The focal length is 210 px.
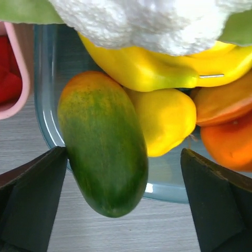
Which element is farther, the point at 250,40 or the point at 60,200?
the point at 60,200

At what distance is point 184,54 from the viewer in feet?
0.325

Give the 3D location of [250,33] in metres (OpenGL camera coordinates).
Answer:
(0.057, 0.043, -0.093)

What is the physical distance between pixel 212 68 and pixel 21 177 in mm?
151

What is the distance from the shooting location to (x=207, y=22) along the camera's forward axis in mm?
84

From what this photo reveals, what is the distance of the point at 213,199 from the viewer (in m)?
0.094

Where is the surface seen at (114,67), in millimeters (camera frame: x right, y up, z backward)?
(-9, 44, -157)

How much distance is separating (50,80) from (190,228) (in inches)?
10.86

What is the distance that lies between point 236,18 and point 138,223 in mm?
272

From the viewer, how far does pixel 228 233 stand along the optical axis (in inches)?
3.15

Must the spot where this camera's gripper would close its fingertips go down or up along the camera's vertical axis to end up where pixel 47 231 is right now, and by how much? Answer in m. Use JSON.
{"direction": "down", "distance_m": 0.039}

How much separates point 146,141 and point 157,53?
2.85 inches

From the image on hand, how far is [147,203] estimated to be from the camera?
0.918 ft

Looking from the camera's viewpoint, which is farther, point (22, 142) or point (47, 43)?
point (22, 142)

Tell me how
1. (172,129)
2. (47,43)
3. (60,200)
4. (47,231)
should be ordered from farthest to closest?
(60,200) > (172,129) > (47,43) > (47,231)

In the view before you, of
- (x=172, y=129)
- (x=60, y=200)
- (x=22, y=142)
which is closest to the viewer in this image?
(x=172, y=129)

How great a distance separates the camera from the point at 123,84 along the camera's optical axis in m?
0.168

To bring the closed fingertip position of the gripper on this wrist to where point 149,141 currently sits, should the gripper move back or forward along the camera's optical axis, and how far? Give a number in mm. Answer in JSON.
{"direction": "forward", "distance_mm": 30}

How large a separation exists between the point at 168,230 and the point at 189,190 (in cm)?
20.2

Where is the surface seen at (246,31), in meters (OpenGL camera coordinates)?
(0.056, 0.044, -0.095)

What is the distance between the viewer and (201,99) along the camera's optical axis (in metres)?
0.195

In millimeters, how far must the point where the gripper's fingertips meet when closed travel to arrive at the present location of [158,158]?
120

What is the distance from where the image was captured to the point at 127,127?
12.7 centimetres

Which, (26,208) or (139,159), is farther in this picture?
(139,159)

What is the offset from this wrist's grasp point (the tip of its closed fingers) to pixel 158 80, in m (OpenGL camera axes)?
(0.027, 0.055, -0.015)

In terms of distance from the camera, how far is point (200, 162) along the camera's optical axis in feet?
0.365
